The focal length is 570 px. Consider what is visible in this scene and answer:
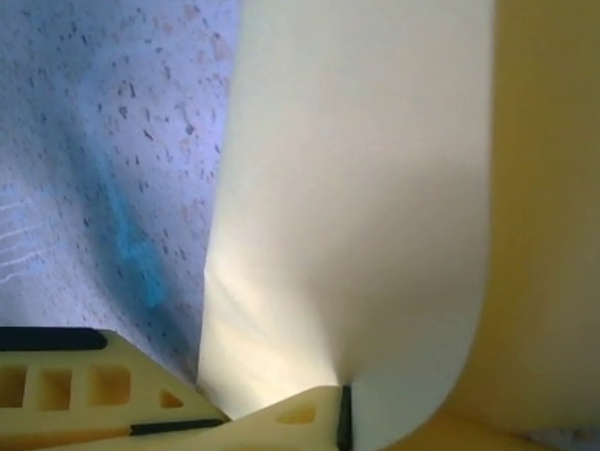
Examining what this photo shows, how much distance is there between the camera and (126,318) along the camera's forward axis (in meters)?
0.196

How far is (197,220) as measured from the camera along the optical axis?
12.4 cm

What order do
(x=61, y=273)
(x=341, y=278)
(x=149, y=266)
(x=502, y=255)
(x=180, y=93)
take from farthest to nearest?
(x=61, y=273), (x=149, y=266), (x=180, y=93), (x=341, y=278), (x=502, y=255)

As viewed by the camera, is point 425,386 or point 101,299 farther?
point 101,299

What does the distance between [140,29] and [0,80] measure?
5.34 inches

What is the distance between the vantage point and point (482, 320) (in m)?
0.065

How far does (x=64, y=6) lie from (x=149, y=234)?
0.060 metres

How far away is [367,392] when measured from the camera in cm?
8.4

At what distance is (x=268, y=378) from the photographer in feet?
0.381

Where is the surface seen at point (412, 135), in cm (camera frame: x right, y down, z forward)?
(1.3, -1.0, 6.3)

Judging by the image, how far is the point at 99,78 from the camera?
0.461 ft

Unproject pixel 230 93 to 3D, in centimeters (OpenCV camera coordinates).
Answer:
(-1.1, -2.2, 9.4)

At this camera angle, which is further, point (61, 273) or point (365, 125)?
point (61, 273)

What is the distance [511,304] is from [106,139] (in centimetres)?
12.0

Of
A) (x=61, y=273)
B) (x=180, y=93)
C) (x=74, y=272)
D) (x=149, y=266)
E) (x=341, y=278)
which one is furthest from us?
(x=61, y=273)

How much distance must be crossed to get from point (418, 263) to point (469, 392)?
18mm

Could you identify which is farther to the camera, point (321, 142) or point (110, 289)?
point (110, 289)

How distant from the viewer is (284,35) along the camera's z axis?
0.075 m

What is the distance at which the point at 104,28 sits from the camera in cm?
12.7

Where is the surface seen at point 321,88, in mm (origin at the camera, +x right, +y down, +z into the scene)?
(3, -18, 73)

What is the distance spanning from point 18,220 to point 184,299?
7.30 inches

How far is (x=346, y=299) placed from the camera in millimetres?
84

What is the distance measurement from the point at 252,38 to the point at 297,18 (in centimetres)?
1.2
